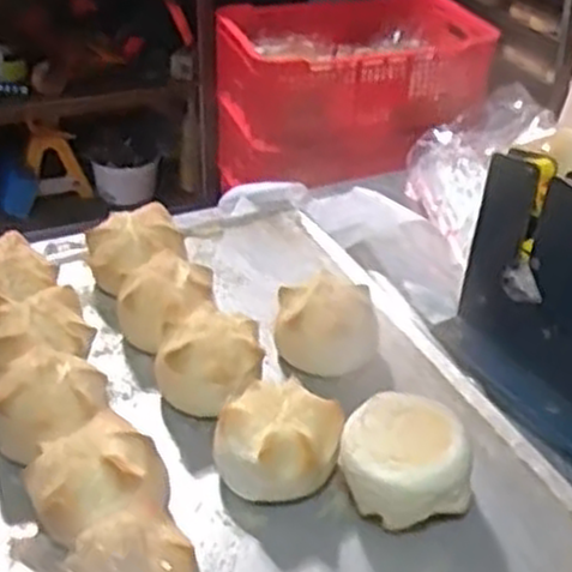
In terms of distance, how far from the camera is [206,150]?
208.6 cm

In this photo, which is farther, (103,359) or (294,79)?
(294,79)

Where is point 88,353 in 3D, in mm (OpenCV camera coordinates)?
(-135, 45, 638)

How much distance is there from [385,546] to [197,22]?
1.555m

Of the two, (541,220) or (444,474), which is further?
(541,220)

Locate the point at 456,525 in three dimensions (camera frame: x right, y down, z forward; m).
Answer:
(0.097, 0.136, 0.547)

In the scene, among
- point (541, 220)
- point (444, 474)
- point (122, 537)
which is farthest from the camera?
point (541, 220)

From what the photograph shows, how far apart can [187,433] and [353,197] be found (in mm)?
275

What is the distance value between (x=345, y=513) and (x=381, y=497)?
3.3cm

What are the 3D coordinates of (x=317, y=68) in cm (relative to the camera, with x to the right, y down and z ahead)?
(5.8, -40.2, 170.0)

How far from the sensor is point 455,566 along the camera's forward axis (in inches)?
20.77

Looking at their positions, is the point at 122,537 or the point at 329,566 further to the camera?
the point at 329,566

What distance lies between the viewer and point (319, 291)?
63.7 centimetres

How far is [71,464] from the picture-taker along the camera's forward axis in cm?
50.9

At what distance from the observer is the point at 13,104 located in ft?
6.482

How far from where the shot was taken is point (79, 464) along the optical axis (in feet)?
1.665

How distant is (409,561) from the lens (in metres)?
0.529

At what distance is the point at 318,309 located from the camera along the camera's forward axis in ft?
2.064

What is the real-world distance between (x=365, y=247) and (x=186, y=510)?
0.995 ft

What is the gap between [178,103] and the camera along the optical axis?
2051 mm

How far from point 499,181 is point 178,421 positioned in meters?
0.268

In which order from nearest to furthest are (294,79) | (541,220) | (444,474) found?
1. (444,474)
2. (541,220)
3. (294,79)

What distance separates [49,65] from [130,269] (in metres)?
1.370
